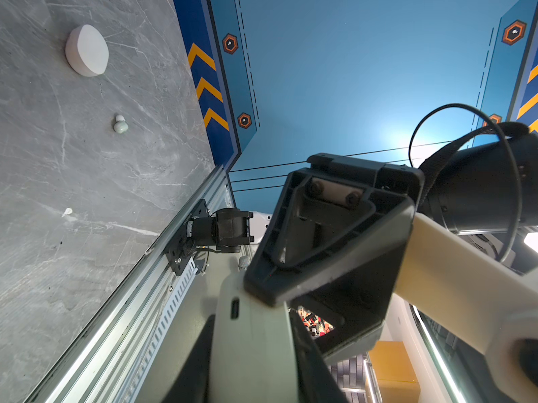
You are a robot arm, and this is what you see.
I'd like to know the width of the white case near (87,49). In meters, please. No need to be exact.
It measures about 0.05 m.
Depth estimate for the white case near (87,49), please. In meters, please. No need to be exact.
Roughly 0.28 m.
